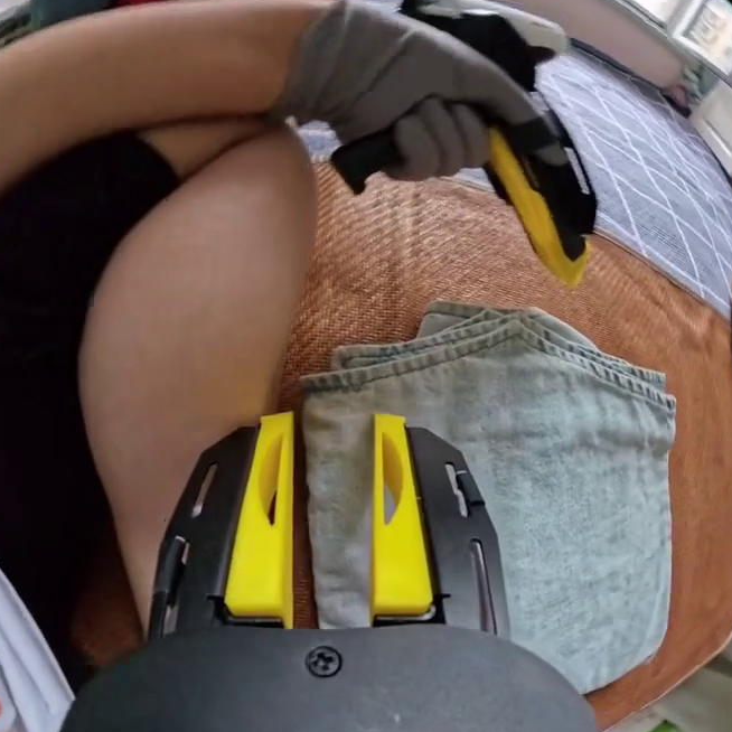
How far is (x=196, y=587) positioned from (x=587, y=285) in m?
0.337

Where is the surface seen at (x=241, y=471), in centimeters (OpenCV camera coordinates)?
(-3.8, 3.1, 8.6)

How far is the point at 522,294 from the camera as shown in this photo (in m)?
0.228

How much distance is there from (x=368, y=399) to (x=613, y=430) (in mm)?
191

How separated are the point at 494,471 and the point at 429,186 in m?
0.229

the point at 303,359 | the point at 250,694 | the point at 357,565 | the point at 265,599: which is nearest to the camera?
the point at 250,694

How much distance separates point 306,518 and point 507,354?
0.530 ft

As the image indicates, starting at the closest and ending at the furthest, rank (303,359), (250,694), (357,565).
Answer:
(250,694) < (357,565) < (303,359)

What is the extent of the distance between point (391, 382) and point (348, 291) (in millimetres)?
68

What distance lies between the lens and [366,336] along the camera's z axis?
0.649 feet

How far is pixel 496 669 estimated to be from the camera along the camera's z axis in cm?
3.4

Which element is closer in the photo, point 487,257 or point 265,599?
point 265,599

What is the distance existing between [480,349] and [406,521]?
0.480 feet

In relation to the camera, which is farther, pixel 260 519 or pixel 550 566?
pixel 550 566

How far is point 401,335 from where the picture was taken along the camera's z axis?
0.201m

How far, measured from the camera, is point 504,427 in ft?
0.601

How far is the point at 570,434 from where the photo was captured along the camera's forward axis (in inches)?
7.40

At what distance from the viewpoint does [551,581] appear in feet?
0.510

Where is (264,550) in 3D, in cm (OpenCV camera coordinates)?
(-2.4, 4.3, 6.3)

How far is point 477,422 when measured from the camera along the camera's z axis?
0.597 ft

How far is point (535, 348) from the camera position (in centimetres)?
20.2

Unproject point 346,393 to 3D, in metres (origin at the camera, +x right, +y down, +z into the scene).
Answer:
(-0.011, 0.015, 0.174)
